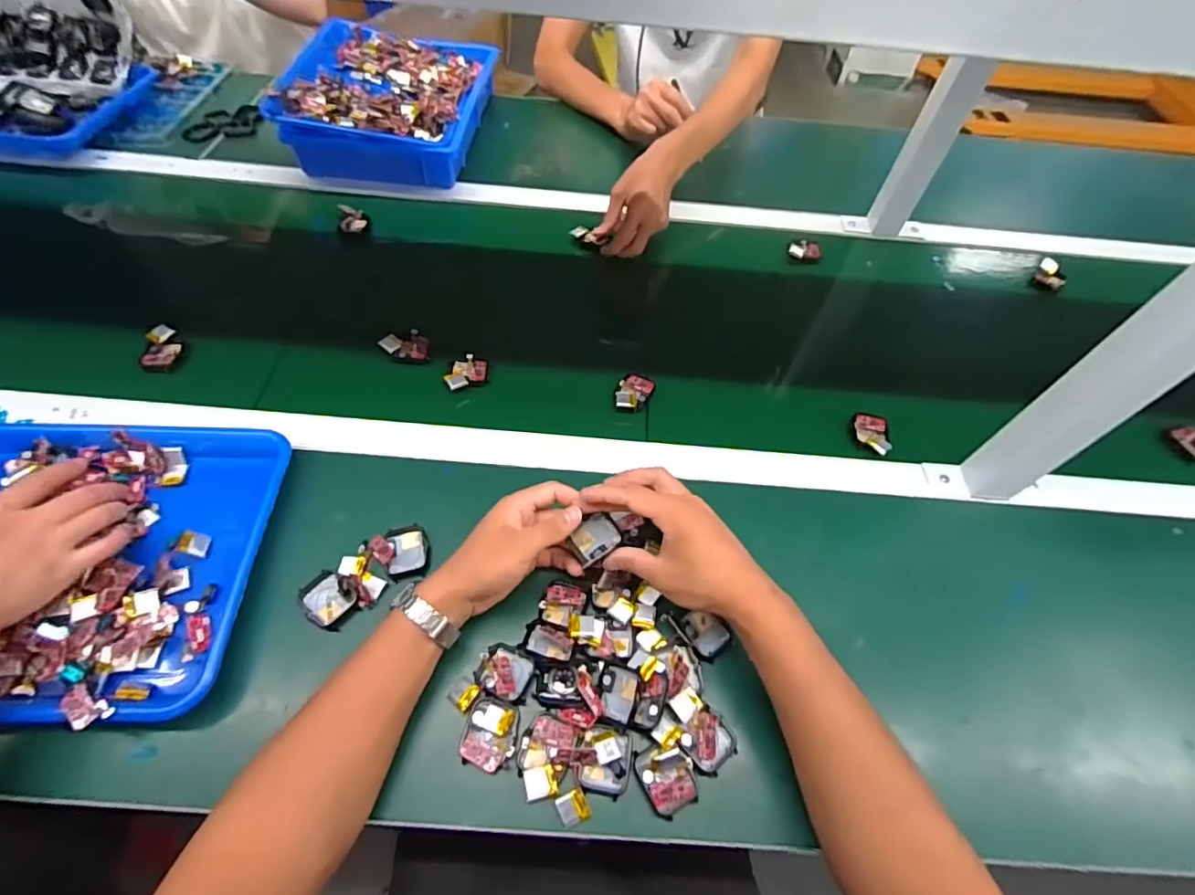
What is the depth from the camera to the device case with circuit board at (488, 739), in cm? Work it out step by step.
Opposite edges: (501, 701), (480, 769)
True span across the line of sight ≈ 5.4 cm
Span in pixels = √((501 − 480)² + (769 − 701)²) = 71 px
Focal length ≈ 550 px
Depth = focal length × true span / span in pixels = 550 × 5.4 / 71 = 41.8 cm
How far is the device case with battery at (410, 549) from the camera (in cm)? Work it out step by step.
Opposite edges: (408, 526), (408, 576)
True span across the line of sight ≈ 4.5 cm
Span in pixels = 576 − 526 = 50 px
Depth = focal length × true span / span in pixels = 550 × 4.5 / 50 = 49.5 cm
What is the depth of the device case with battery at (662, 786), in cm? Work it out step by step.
Opposite edges: (651, 745), (682, 808)
True span across the line of sight ≈ 5.2 cm
Span in pixels = √((682 − 651)² + (808 − 745)²) = 70 px
Depth = focal length × true span / span in pixels = 550 × 5.2 / 70 = 40.9 cm
